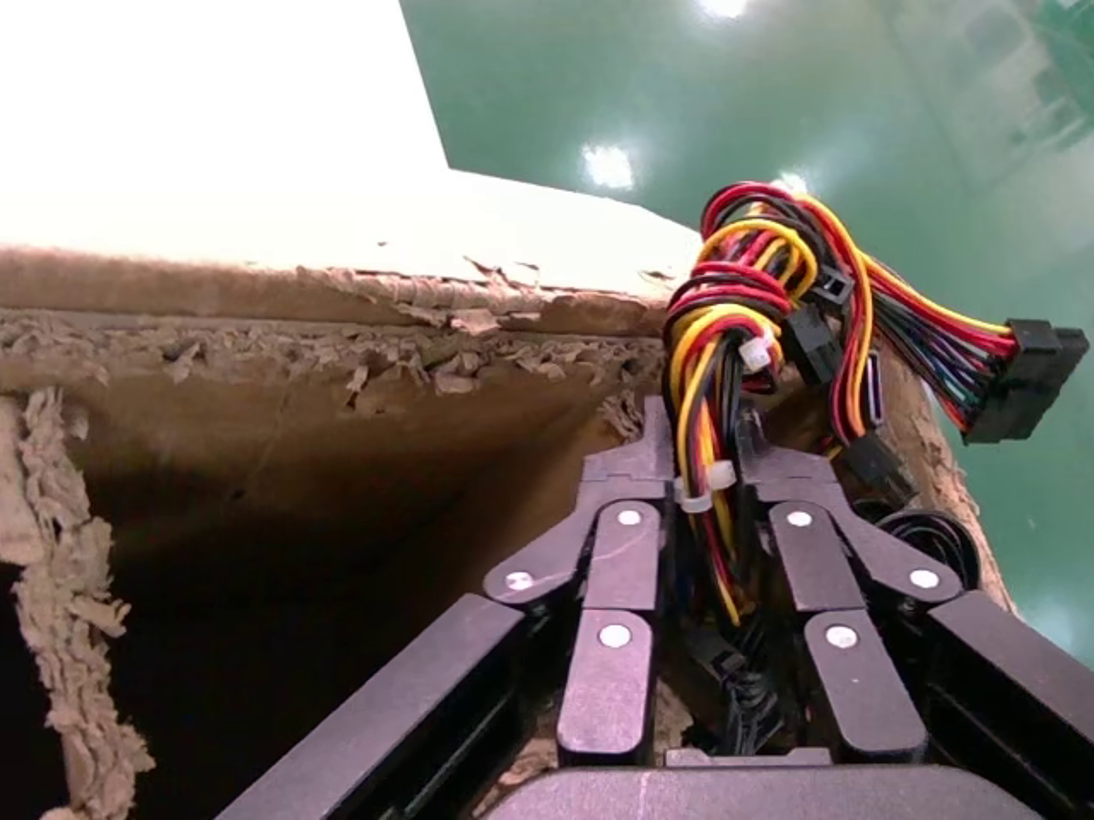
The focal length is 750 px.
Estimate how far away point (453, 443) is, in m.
0.19
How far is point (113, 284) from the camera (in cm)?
11.1
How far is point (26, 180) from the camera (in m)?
0.11
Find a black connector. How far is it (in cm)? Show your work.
Position in the image: (1024, 392)
Opposite edges: (1006, 438), (1051, 327)
Apparent size = √((1051 − 1006)² + (438 − 327)²) = 120 px
Real size ≈ 3.0 cm
Distance = focal length × real size / apparent size = 750 × 3.0 / 120 = 18.8 cm
